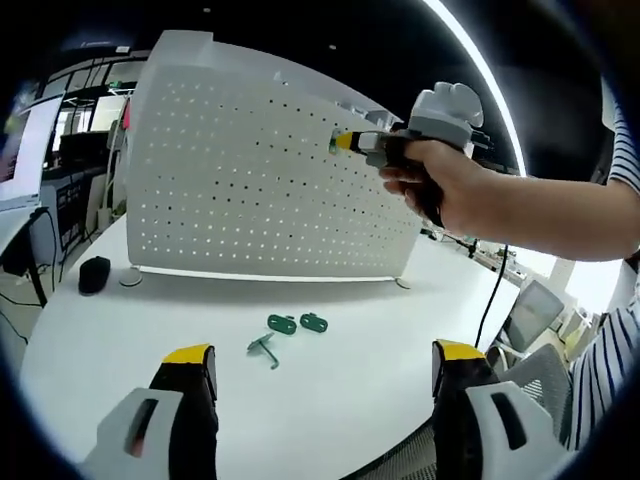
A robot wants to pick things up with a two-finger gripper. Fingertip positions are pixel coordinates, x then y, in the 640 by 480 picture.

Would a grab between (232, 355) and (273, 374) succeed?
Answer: No

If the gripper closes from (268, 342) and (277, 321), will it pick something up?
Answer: No

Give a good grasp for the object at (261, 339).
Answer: [[246, 354], [275, 338]]

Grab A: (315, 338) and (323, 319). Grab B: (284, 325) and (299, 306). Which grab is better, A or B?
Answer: A

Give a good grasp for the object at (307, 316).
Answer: [[286, 318], [338, 331]]

